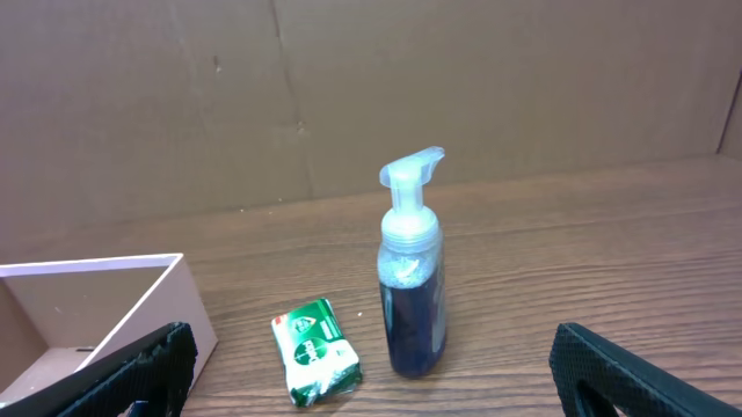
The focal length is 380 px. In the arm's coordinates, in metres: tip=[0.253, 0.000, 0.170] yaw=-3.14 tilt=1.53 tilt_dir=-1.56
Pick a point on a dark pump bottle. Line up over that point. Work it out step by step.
Dark pump bottle: at (412, 278)
Where the gripper would land: below the picture
Gap right in the picture ≈ 0.018 m
Gap up in the picture ≈ 0.144 m
Picture right, in the arm's axes = (cos(yaw), sin(yaw)) = (cos(-3.14), sin(-3.14)) = (-1.000, -0.002)
Picture up, in the arm's axes = (-sin(yaw), cos(yaw)) = (0.002, -1.000)
Move = gap right × picture right + gap up × picture up = 0.018 × (-1.000, -0.002) + 0.144 × (0.002, -1.000) = (-0.018, -0.144) m
Target = tip + move = (0.253, 0.000) + (-0.018, -0.144) = (0.235, -0.144) m
Distance to move = √((-0.018)² + (-0.144)²) = 0.145 m
Lined up before moving (within 0.02 m)? 0.145 ≥ 0.02, so no
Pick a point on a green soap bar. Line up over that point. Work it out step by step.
Green soap bar: at (315, 350)
Where the gripper would land: below the picture
Gap right in the picture ≈ -0.064 m
Gap up in the picture ≈ 0.150 m
Picture right, in the arm's axes = (cos(yaw), sin(yaw)) = (cos(-3.14), sin(-3.14)) = (-1.000, -0.002)
Picture up, in the arm's axes = (-sin(yaw), cos(yaw)) = (0.002, -1.000)
Move = gap right × picture right + gap up × picture up = -0.064 × (-1.000, -0.002) + 0.150 × (0.002, -1.000) = (0.064, -0.150) m
Target = tip + move = (0.253, 0.000) + (0.064, -0.150) = (0.317, -0.150) m
Distance to move = √(0.064² + (-0.150)²) = 0.163 m
Lined up before moving (within 0.02 m)? 0.163 ≥ 0.02, so no
